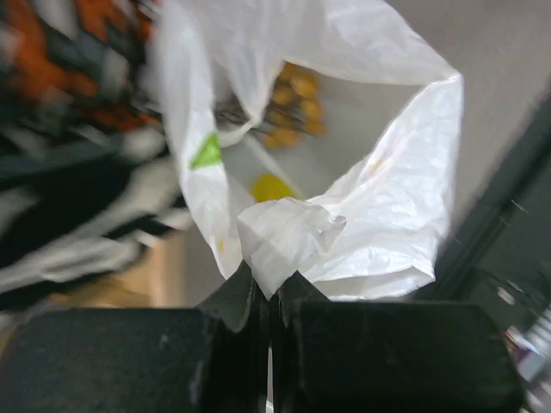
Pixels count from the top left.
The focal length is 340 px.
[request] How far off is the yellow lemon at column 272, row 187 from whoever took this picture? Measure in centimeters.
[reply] 43 centimeters
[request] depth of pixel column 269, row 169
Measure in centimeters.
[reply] 44 centimeters
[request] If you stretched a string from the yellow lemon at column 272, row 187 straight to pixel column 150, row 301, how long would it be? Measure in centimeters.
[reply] 26 centimeters
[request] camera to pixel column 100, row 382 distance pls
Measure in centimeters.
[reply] 3 centimeters
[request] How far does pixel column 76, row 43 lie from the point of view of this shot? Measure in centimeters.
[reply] 24 centimeters
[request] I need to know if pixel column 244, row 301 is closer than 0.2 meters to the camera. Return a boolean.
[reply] True
